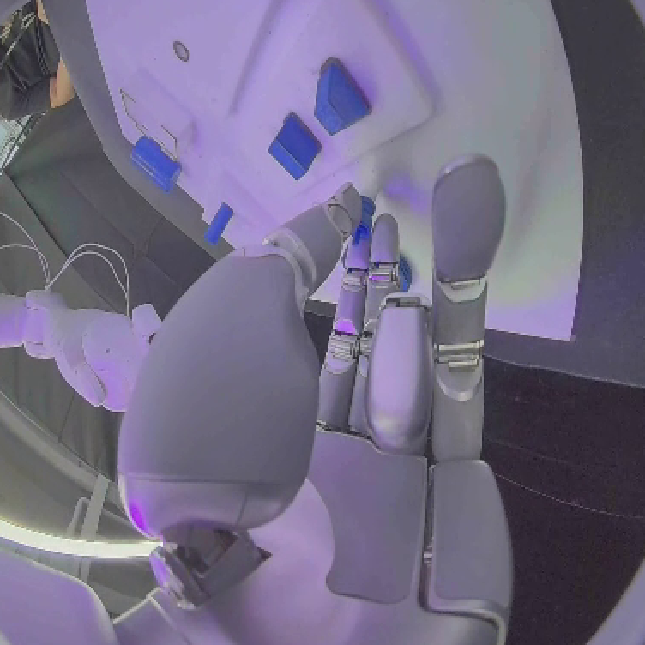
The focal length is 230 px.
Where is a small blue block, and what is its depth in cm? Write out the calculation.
Location: (295, 146)
Edges: (280, 131), (311, 163)
Span in pixels = √((311 − 280)² + (163 − 131)²) = 45 px
True span ≈ 2.0 cm
Distance from the camera = focal length × true span / span in pixels = 230 × 2.0 / 45 = 10.2 cm
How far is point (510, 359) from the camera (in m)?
0.17
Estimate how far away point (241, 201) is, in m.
0.23
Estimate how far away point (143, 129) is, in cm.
18.5
